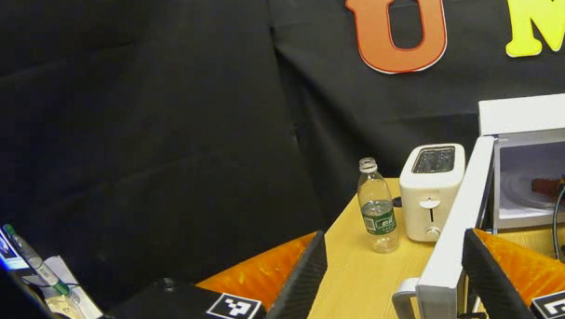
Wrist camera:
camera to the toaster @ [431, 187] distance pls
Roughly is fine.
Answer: 445 millimetres.
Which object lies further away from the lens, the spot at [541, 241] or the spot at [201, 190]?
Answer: The spot at [201, 190].
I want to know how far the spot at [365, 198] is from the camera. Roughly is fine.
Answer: 485 millimetres.
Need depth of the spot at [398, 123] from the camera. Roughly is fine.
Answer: 788 millimetres.
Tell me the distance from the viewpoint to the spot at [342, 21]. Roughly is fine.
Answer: 756 millimetres.
